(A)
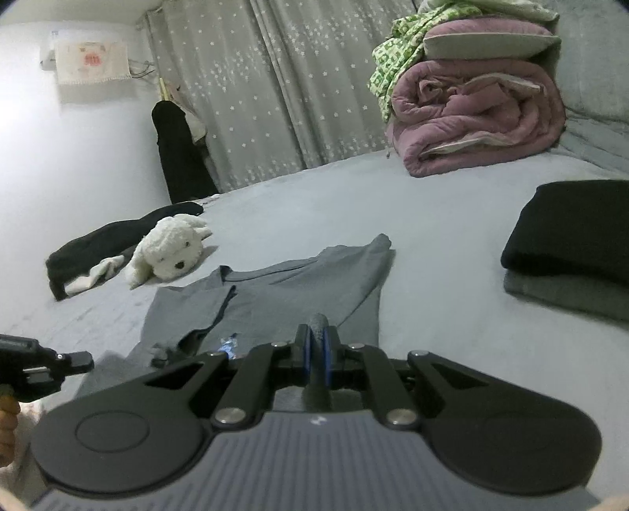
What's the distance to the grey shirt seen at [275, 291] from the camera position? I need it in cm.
34.9 cm
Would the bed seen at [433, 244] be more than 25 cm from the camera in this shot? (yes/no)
yes
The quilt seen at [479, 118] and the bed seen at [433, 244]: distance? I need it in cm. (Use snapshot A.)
48.0 cm
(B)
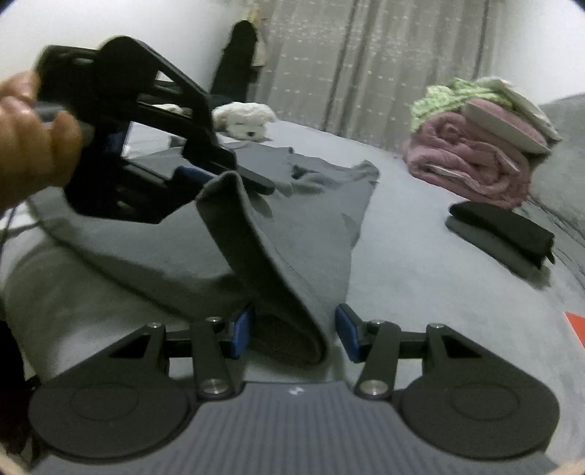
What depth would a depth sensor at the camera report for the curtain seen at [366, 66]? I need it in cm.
197.7 cm
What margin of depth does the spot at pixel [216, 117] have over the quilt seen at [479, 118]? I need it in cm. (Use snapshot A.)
157.0 cm
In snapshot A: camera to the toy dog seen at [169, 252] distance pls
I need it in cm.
53.7 cm
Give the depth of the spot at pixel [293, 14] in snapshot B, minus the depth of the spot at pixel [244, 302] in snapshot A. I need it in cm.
156.3 cm
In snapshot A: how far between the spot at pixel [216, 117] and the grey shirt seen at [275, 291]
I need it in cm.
233.3 cm
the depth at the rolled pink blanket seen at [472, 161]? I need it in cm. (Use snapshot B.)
80.2 cm
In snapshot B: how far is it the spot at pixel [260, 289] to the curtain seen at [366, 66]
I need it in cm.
253.6 cm
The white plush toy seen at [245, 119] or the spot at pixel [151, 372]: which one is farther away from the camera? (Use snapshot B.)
the white plush toy seen at [245, 119]
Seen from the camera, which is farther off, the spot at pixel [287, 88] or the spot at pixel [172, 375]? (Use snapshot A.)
the spot at pixel [287, 88]
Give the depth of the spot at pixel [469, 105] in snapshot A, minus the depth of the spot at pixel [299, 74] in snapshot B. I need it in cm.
-160.7 cm
